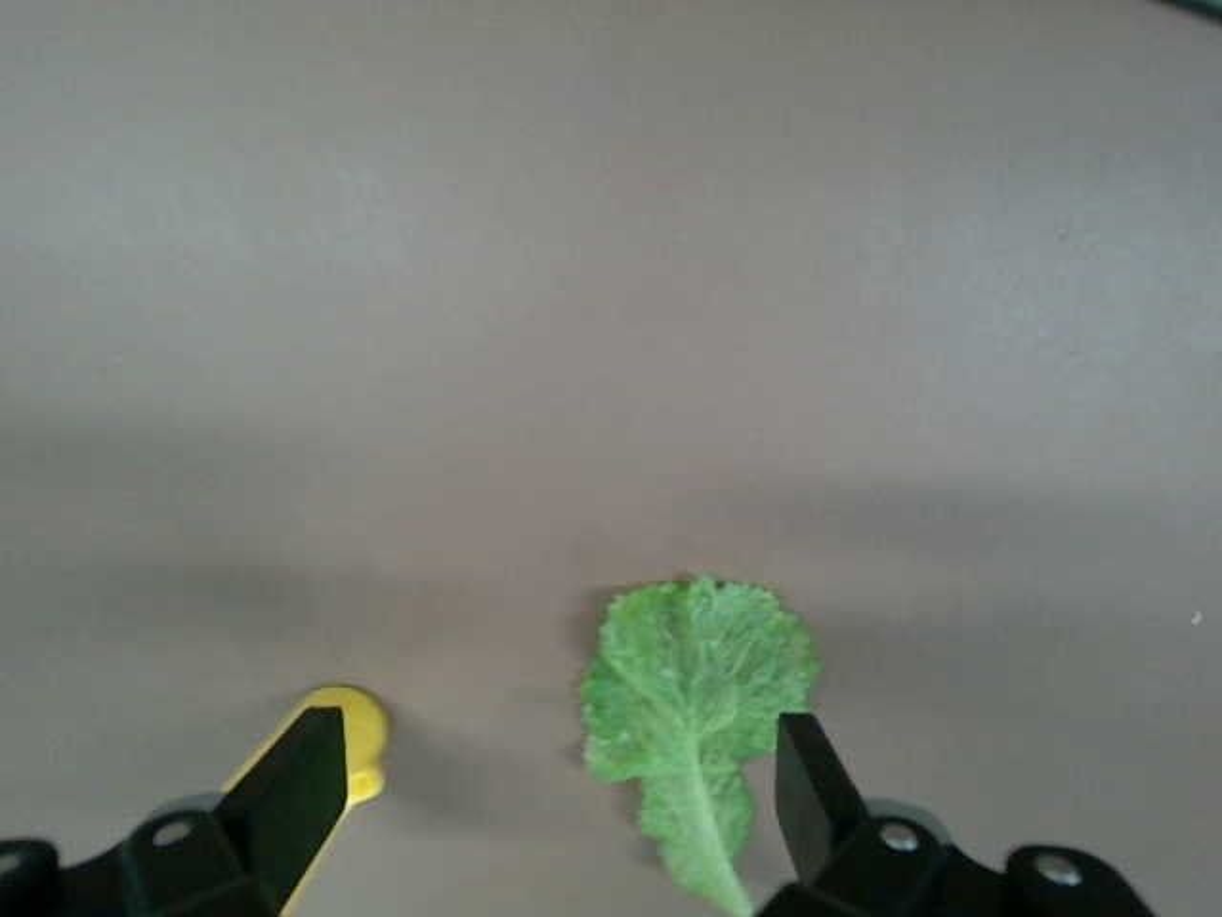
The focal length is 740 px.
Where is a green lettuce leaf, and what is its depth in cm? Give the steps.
Position in the image: (690, 682)
Edge pixels: (655, 838), (725, 584)
Apparent span = √((725 - 655)² + (838 - 584)²) = 263 px
Actual span ≈ 13.6 cm
Distance = focal length · actual span / apparent span = 740 · 13.6 / 263 = 38.3 cm
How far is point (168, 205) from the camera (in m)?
0.339
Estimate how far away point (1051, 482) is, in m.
0.365
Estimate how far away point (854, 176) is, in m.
0.341
